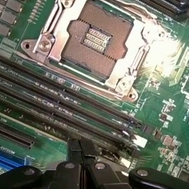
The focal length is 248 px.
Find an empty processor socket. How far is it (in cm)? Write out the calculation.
Pixel: (90, 44)
Edge pixels: (48, 16), (144, 61)
Size in pixels = √((144 - 48)² + (61 - 16)²) = 106 px
Real size ≈ 8.4 cm
Depth = focal length · real size / size in pixels = 248 · 8.4 / 106 = 19.7 cm
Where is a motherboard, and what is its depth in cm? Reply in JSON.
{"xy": [174, 85], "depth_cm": 20.6}
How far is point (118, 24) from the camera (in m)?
0.198
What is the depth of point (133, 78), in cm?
19.8
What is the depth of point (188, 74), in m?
0.207
